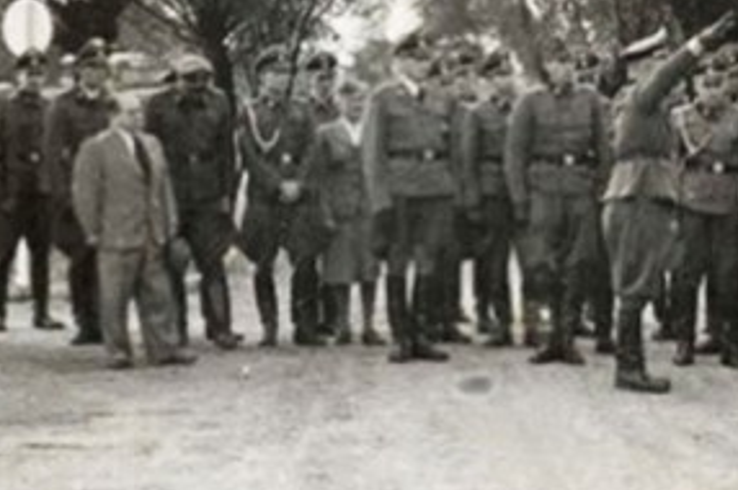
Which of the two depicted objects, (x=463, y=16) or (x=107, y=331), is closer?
(x=107, y=331)

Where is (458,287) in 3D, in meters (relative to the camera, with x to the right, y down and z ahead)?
(0.60, 0.29, 16.47)

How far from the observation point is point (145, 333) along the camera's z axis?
14446 millimetres

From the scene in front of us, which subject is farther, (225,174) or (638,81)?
(225,174)

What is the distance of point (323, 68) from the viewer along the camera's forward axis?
16050 millimetres

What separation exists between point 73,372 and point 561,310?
113 inches

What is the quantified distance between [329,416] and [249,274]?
11.6m

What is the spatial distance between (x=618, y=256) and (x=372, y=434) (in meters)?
2.52

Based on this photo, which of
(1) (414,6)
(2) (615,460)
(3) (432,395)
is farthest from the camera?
(1) (414,6)

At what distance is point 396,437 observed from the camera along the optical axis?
11.0m

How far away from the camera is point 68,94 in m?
16.0

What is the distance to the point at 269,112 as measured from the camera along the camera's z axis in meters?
16.1

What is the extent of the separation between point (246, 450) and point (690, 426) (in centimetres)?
220

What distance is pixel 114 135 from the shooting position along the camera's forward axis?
47.2 feet

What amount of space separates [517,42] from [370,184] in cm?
3212

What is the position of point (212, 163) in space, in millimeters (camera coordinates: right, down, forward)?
(-985, -514, 15423)

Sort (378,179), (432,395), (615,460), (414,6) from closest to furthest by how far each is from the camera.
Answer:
1. (615,460)
2. (432,395)
3. (378,179)
4. (414,6)

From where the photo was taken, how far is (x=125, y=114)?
14771mm

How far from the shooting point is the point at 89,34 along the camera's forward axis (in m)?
31.5

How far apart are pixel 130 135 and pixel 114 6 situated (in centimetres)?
1620

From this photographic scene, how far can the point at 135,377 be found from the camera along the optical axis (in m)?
13.7

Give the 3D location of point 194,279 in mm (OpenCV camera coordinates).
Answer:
(-1522, 304, 21378)

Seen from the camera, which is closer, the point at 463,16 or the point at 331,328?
the point at 331,328
